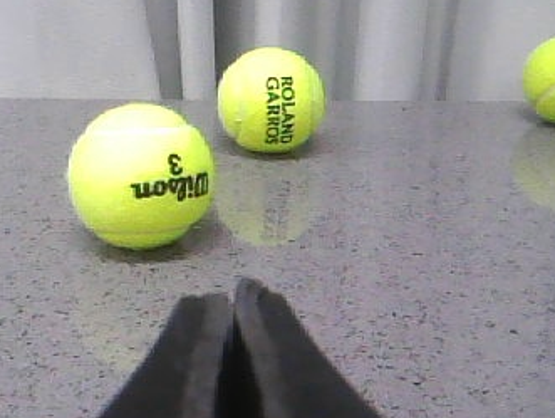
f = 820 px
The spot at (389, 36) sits 64.1 cm from the camera.
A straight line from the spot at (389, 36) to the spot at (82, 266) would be 36.2 cm long.
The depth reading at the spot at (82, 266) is 36.7 cm.
